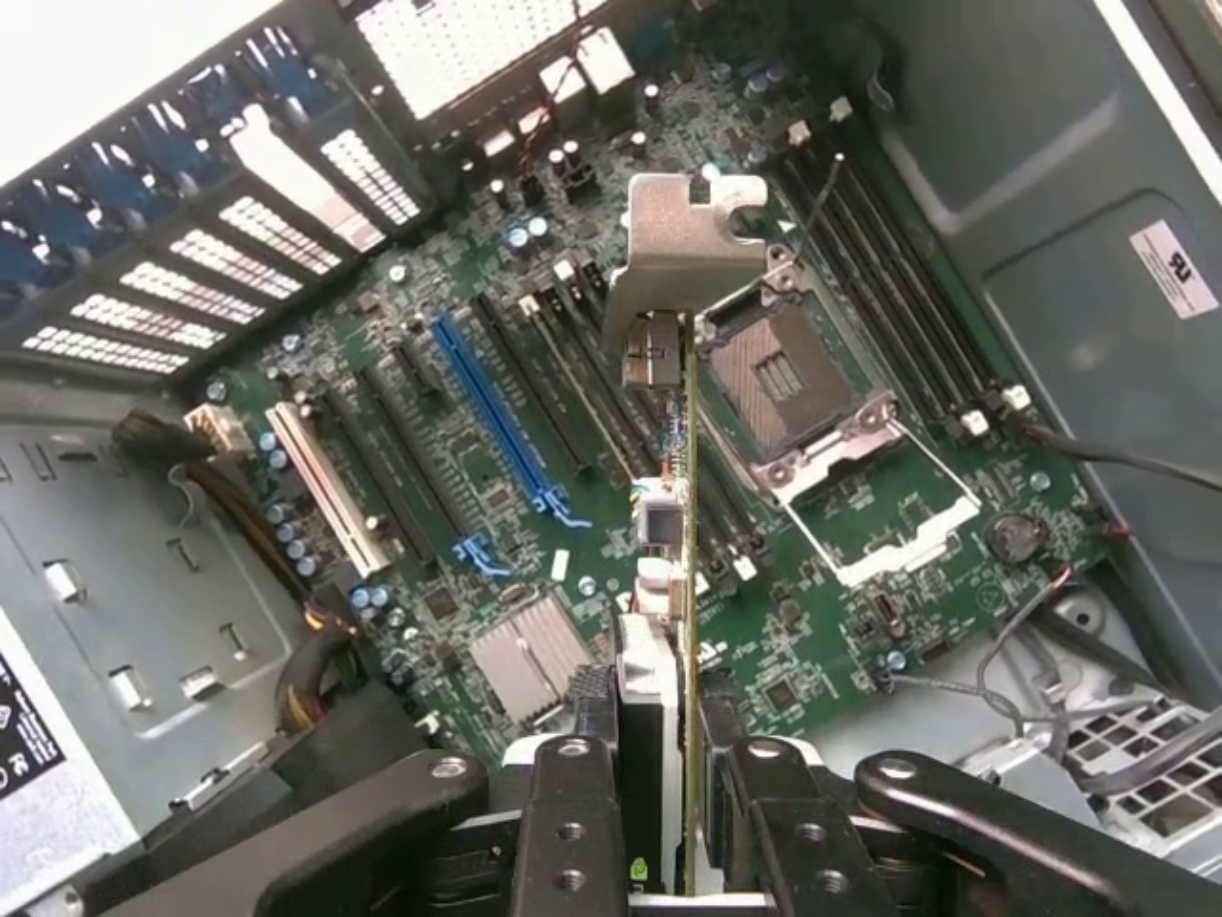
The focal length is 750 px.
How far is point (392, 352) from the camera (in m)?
0.332
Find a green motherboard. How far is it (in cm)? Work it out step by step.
Position in the image: (804, 640)
Opposite edges: (481, 180), (819, 725)
Size in the image = √((819 − 481)² + (725 − 180)²) = 641 px
Physical size ≈ 28.8 cm
Distance = focal length × physical size ÷ size in the image = 750 × 28.8 ÷ 641 = 33.7 cm
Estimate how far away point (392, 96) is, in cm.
27.7
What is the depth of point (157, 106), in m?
0.216
